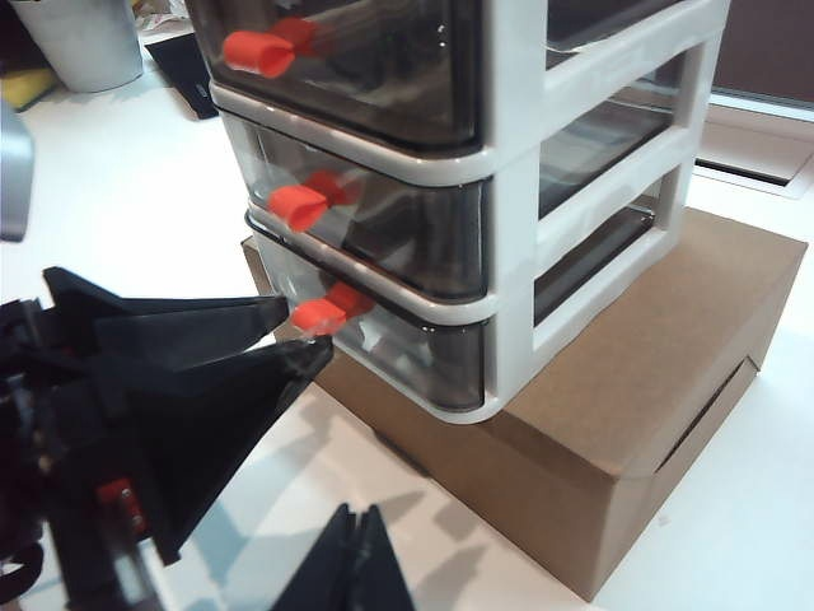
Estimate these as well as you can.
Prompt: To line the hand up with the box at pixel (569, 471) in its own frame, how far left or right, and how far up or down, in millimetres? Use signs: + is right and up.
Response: [62, -76]

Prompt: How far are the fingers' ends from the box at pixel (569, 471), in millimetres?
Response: 128

